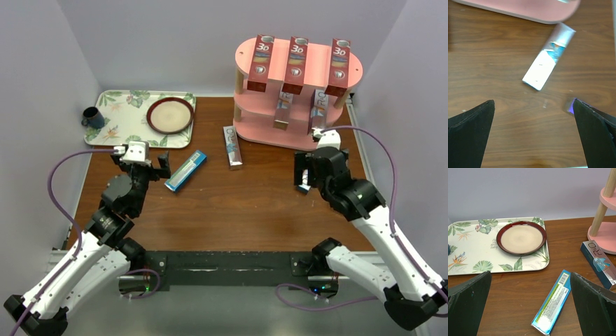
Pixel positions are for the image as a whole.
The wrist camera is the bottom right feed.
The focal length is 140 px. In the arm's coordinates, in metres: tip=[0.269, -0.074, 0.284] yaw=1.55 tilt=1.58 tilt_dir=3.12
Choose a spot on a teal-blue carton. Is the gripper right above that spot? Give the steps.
Teal-blue carton: pixel (553, 306)
Going straight down, the gripper lands at: (537, 330)
Offset right in the picture ≈ 0.042 m
Offset up in the picture ≈ 0.055 m
Picture right, in the arm's axes = (cos(yaw), sin(yaw)) = (cos(1.55), sin(1.55)) = (0.021, 1.000)
Picture up, in the arm's axes = (-sin(yaw), cos(yaw)) = (-1.000, 0.021)
Move = offset right · picture right + offset up · picture up = 0.042 · (0.021, 1.000) + 0.055 · (-1.000, 0.021) = (-0.054, 0.043) m
Goal = tip + move = (0.269, -0.074) + (-0.054, 0.043) = (0.215, -0.031) m
Distance to move = √((-0.054)² + 0.043²) = 0.069 m
Lined up (within 0.02 m)? 0.069 ≥ 0.02, so no
